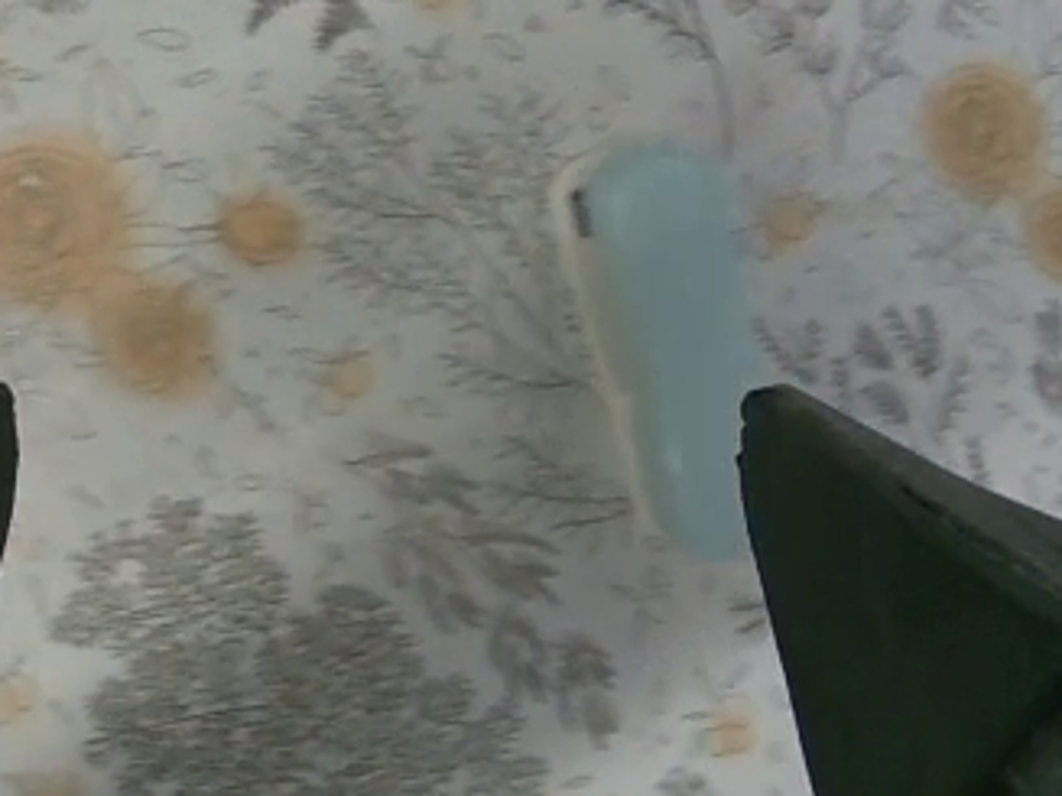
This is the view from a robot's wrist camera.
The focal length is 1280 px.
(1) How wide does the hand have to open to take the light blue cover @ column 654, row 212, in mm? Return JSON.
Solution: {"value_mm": 37}
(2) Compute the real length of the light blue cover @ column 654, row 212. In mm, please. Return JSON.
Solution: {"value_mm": 103}
